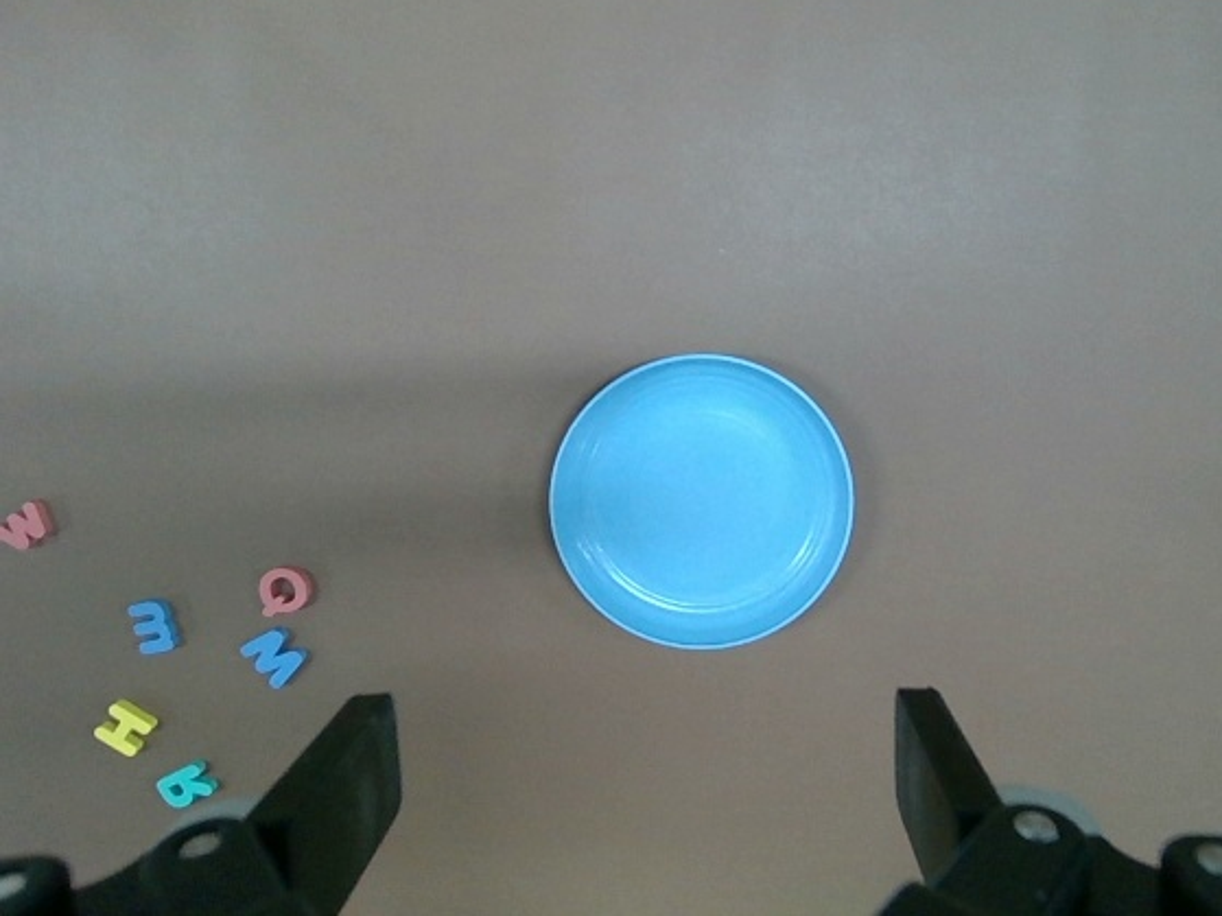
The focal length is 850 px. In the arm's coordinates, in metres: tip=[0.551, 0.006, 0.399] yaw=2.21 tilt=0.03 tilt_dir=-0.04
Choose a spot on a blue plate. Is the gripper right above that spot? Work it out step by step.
Blue plate: at (702, 490)
Where the gripper would land: (693, 401)
Offset right in the picture ≈ 0.006 m
Offset up in the picture ≈ -0.061 m
Picture right, in the arm's axes = (cos(yaw), sin(yaw)) = (cos(2.21), sin(2.21)) = (-0.597, 0.803)
Picture up, in the arm's axes = (-sin(yaw), cos(yaw)) = (-0.803, -0.597)
Move = offset right × picture right + offset up × picture up = 0.006 × (-0.597, 0.803) + (-0.061) × (-0.803, -0.597) = (0.045, 0.041) m
Target = tip + move = (0.551, 0.006) + (0.045, 0.041) = (0.596, 0.047) m
Distance to move = √(0.045² + 0.041²) = 0.061 m
Lined up (within 0.02 m)? 0.061 ≥ 0.02, so no
